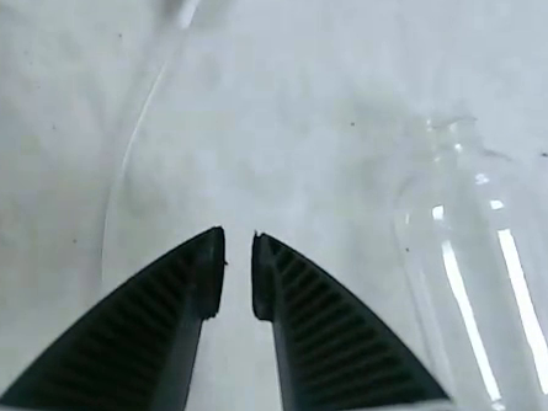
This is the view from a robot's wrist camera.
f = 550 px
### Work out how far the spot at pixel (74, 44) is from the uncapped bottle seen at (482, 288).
Straight line: 165 mm.

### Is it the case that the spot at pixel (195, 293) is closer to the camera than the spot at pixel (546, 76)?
yep

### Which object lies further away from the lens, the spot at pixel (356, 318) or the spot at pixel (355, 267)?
The spot at pixel (355, 267), it's more distant.

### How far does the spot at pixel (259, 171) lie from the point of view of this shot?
The spot at pixel (259, 171) sits about 193 mm away.

